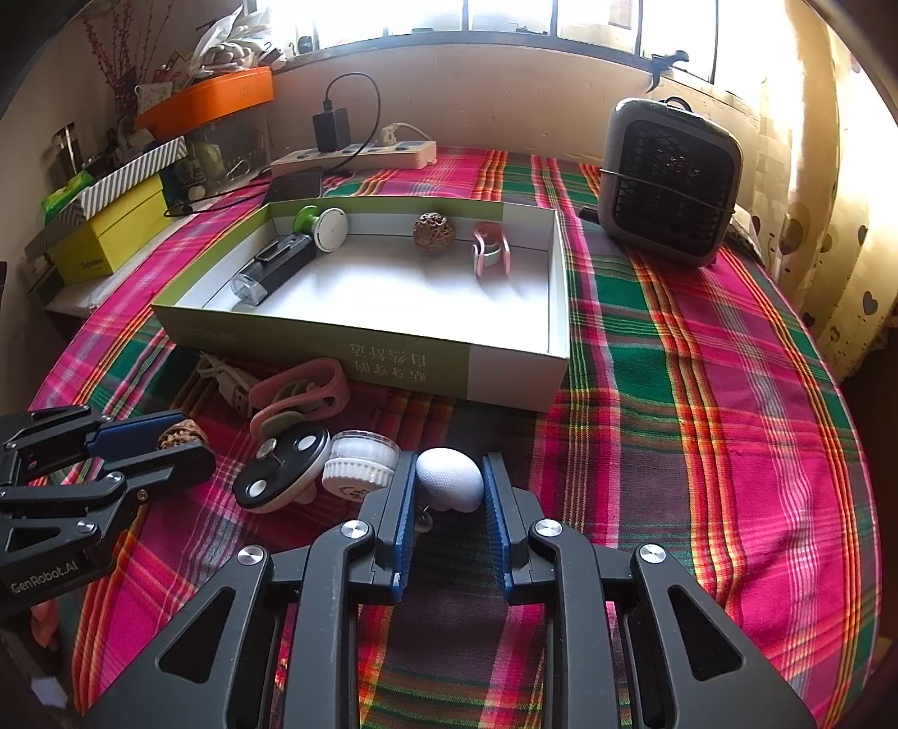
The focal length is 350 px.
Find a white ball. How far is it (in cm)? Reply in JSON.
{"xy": [450, 479], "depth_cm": 10.7}
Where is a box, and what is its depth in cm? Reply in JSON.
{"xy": [409, 320], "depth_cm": 18.9}
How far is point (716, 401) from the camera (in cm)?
14.9
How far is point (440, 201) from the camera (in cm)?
22.6
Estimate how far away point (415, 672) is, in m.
0.083
